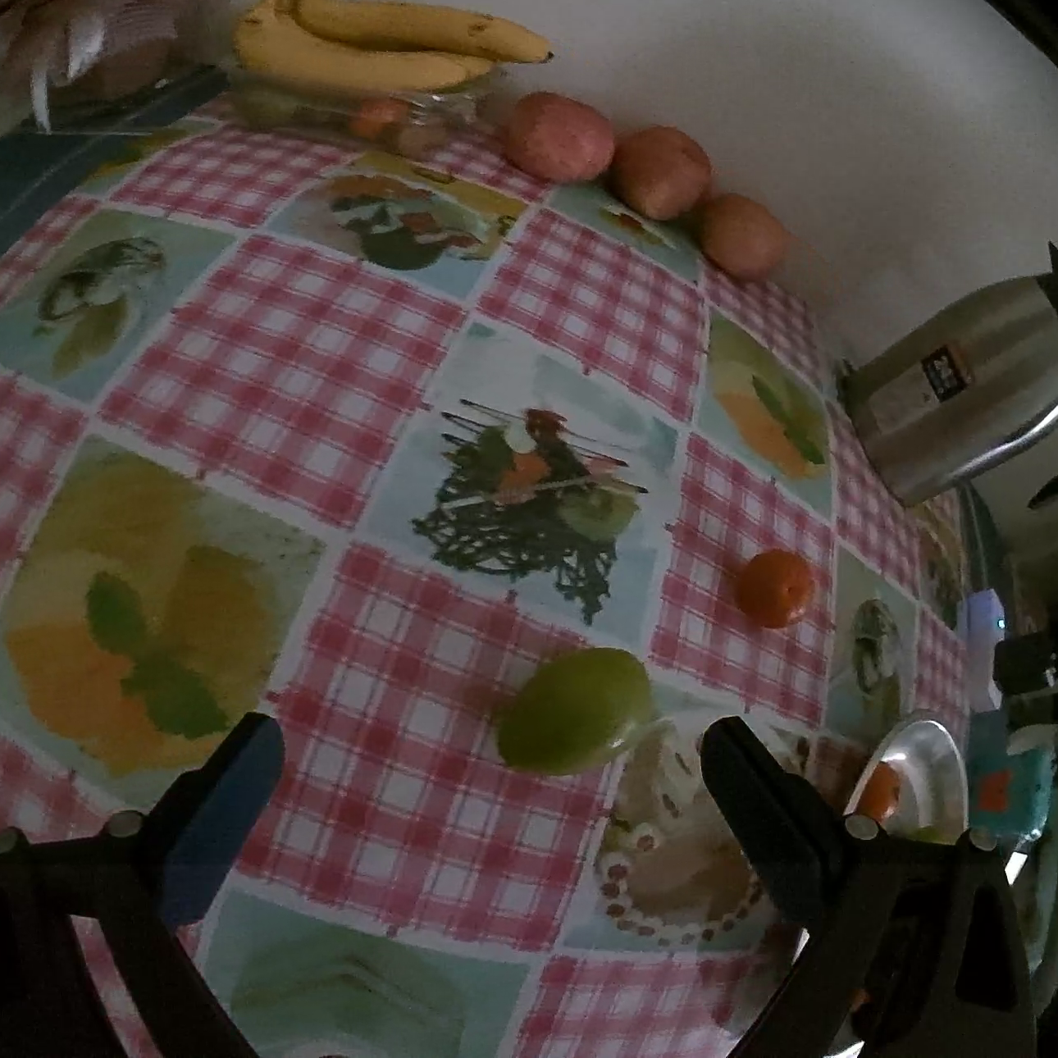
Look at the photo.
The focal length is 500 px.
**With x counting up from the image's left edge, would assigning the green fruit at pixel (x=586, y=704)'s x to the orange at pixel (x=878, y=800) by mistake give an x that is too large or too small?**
too small

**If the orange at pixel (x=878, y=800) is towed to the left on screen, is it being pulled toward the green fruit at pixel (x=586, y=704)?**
yes

